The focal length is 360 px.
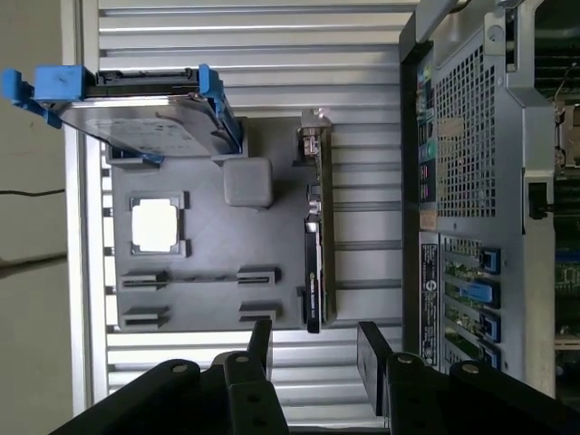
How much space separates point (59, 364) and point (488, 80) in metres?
1.436

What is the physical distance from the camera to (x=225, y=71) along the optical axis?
35.6 cm

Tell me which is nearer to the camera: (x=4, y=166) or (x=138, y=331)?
(x=138, y=331)

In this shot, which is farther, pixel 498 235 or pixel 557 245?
pixel 557 245

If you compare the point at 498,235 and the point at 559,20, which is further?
the point at 559,20

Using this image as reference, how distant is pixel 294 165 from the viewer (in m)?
0.349

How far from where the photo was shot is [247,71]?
35.6 centimetres

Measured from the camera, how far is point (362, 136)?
35.8 cm

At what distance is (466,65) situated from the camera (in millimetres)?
246

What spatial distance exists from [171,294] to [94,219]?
0.108m

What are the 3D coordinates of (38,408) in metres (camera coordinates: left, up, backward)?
(0.848, -0.629, -1.192)

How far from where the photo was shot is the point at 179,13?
0.356m

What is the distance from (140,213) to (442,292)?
0.293m

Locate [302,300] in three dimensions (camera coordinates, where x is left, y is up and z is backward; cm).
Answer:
(-1.0, -6.8, -30.6)

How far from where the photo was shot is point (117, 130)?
0.828ft

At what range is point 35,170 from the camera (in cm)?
118.0

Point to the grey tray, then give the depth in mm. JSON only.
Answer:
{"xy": [209, 255], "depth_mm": 352}

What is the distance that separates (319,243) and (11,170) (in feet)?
4.356
